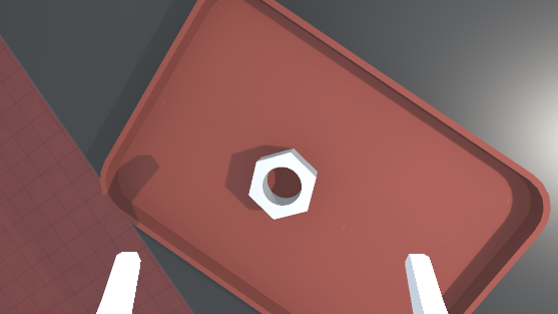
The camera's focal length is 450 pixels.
### Could you work out the distance between the tray at (x=360, y=158) and the nut at (x=274, y=201)?
52 mm

### Of the two, the tray at (x=360, y=158) and the spot at pixel (x=34, y=164), which one is farther back?
the spot at pixel (x=34, y=164)

### Where along the depth axis is the nut at (x=274, y=201), counting from the camera?
242 mm

### Distance of the spot at pixel (x=282, y=27) from camera < 500 mm?
yes

### Is the spot at pixel (x=66, y=210) farther from the camera than the spot at pixel (x=188, y=18), or is it the other way around?
the spot at pixel (x=66, y=210)

### Check whether the distance from the camera to the spot at pixel (x=176, y=232) exceeds 100 mm.
yes

### How far is the spot at pixel (x=501, y=149) from me, looking through this camera?
239 mm

### how far away is the spot at pixel (x=34, y=164) from the spot at pixel (x=66, y=210)
125 mm

